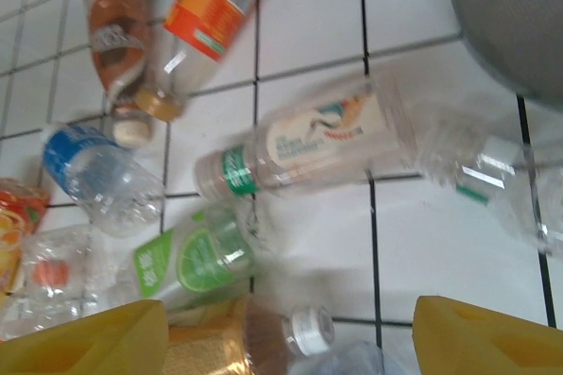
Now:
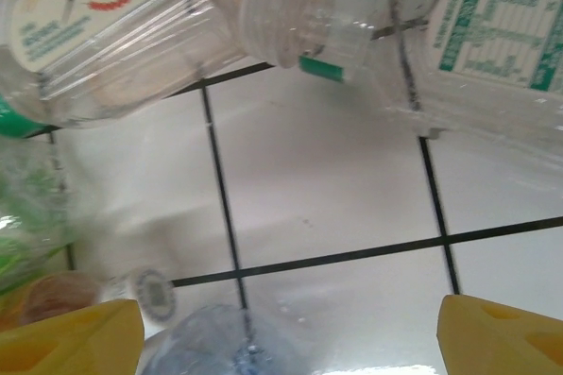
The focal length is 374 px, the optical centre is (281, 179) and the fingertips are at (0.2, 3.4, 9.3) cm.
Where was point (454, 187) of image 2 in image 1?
out of view
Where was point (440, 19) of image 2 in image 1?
out of view
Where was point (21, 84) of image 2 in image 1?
[267, 171]
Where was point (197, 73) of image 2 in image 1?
[369, 172]
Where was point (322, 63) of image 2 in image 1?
[473, 191]
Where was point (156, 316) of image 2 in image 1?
[326, 339]
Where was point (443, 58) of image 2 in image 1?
out of view
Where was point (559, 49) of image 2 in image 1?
out of view
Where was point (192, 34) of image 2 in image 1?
[383, 157]
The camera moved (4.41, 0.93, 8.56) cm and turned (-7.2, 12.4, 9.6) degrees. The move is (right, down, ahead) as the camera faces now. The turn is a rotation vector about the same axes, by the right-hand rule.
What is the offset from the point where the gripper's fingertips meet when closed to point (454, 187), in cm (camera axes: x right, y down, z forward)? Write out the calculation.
Same point in image 1: out of view, so can't triangulate
Depth ≈ 16.6 cm
Right of the camera = (x - centre x) × depth / focal length = (454 - 281) × 16.6 / 374 = 7.7 cm
Down from the camera = (y - centre y) × depth / focal length = (187 - 179) × 16.6 / 374 = 0.4 cm
Offset = (right, down, depth) - fingertips = (7.7, 0.4, 16.6) - (0.2, 3.4, 9.3) = (7.5, -3.0, 7.3) cm
Between the fingers? no
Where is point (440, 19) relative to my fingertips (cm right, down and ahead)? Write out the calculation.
Same point in image 1: out of view, so can't triangulate
Depth ≈ 11.4 cm
Right of the camera = (x - centre x) × depth / focal length = (440 - 281) × 11.4 / 374 = 4.8 cm
Down from the camera = (y - centre y) × depth / focal length = (19 - 179) × 11.4 / 374 = -4.9 cm
Offset = (right, down, depth) - fingertips = (4.8, -4.9, 11.4) - (0.2, 3.4, 9.3) = (4.6, -8.3, 2.1) cm
Between the fingers? no
